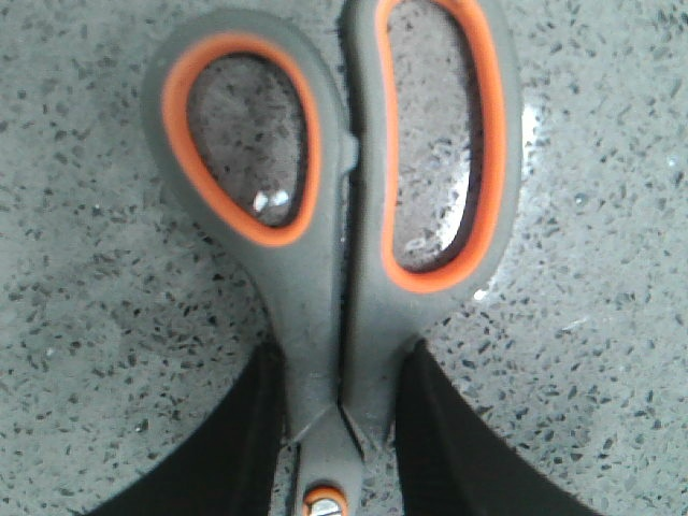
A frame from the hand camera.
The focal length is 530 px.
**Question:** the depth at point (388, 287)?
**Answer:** 11.0 centimetres

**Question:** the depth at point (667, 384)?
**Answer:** 13.0 centimetres

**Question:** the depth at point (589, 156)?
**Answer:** 12.2 centimetres

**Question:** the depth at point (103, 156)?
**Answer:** 12.0 centimetres

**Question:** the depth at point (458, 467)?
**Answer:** 7.2 centimetres

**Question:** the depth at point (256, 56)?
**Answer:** 11.2 centimetres

